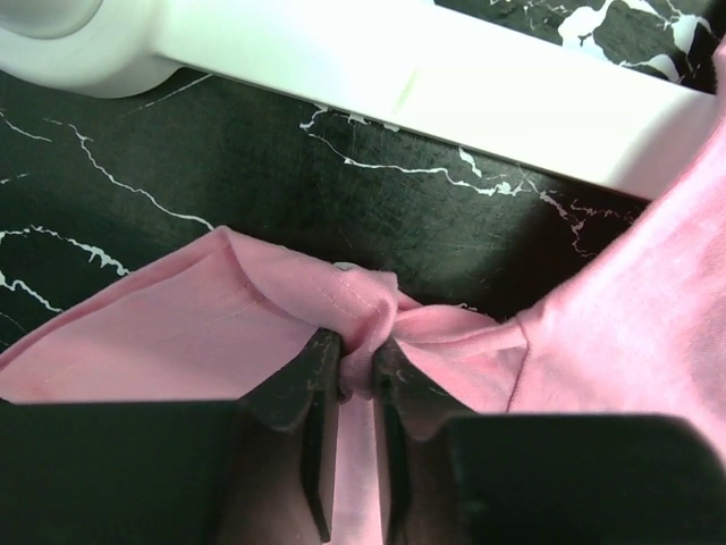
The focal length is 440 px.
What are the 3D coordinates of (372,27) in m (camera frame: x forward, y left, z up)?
(0.105, -0.002, 0.060)

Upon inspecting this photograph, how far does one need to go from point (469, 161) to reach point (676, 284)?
0.250 feet

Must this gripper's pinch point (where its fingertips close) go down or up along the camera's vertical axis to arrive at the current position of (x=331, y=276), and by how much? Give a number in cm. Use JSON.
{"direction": "up", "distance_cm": 1.9}

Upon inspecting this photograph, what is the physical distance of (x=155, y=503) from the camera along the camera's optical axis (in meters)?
0.03

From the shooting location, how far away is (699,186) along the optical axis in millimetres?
118

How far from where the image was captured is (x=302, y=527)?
2.81 inches

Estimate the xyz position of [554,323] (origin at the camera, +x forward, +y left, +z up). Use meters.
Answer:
(0.142, -0.061, -0.015)

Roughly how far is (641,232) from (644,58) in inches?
2.00

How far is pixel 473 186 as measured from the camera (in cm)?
13.8

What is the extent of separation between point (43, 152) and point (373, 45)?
0.10 m

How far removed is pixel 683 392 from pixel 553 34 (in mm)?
128

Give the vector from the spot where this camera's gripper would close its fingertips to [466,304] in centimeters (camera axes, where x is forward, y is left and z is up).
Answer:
(0.2, -3.7, 1.0)

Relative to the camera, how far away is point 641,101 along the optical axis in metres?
0.11

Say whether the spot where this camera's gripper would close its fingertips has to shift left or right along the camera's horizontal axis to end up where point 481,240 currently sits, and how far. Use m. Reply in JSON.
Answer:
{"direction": "right", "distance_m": 0.040}

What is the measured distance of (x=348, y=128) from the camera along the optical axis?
0.13 m

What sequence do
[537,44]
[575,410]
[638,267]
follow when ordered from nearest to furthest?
1. [537,44]
2. [638,267]
3. [575,410]

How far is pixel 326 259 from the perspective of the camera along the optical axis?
145 millimetres

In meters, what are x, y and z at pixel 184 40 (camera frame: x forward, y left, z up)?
(0.105, 0.043, 0.057)

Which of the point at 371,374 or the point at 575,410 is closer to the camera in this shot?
the point at 371,374

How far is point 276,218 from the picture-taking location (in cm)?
14.1

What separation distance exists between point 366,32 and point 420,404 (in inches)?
3.41

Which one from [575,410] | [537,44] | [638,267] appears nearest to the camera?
[537,44]

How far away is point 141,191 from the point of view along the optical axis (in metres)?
0.14

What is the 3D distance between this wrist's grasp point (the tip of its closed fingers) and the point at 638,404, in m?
0.10

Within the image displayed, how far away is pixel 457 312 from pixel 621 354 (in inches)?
2.24

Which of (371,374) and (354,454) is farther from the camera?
(354,454)
